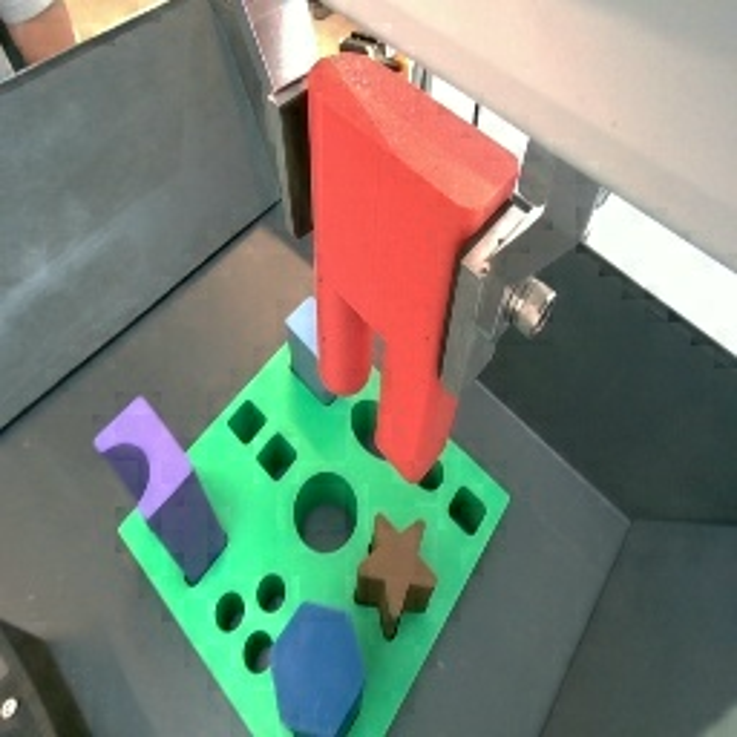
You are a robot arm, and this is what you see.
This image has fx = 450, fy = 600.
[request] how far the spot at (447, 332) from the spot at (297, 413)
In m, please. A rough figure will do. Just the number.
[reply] 0.29
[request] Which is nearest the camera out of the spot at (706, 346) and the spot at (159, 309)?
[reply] spot at (706, 346)
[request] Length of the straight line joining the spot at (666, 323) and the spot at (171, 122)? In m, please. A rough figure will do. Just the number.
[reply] 0.53
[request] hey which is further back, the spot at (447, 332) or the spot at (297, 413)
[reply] spot at (297, 413)
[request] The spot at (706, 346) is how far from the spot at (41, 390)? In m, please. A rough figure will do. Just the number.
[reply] 0.60
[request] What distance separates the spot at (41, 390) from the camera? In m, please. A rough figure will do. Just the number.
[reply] 0.46
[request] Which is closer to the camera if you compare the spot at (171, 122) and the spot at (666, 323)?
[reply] spot at (666, 323)
